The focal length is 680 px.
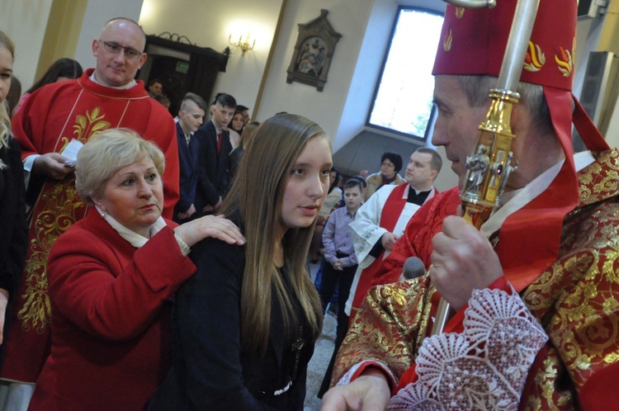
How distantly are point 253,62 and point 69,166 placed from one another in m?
11.2

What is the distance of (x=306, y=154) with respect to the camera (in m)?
2.01

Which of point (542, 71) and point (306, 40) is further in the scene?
point (306, 40)

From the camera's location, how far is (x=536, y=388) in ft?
4.10

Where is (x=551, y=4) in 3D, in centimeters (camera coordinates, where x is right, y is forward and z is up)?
(52, 147, 43)

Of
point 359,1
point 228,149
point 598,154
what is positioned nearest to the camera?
point 598,154

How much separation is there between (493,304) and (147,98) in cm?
295

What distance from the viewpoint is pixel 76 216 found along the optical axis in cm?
328

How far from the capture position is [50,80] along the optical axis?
4395 mm

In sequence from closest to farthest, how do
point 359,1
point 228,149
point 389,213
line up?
point 389,213 < point 228,149 < point 359,1

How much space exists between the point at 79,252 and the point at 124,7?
417 cm

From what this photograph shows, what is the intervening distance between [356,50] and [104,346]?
39.4ft

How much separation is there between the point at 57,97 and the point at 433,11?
11709mm

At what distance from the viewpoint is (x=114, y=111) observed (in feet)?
12.0

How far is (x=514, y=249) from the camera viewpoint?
136cm

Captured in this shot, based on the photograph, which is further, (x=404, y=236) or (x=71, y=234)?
(x=404, y=236)

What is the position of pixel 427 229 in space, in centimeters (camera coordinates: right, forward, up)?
(47, 266, -9)

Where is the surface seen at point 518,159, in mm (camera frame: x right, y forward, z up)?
(442, 1433, 97)

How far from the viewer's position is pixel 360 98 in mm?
14109

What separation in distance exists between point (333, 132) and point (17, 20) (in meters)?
8.64

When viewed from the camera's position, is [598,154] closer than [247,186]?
Yes

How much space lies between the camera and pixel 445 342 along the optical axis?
1.23 metres

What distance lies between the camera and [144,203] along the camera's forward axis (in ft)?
8.27
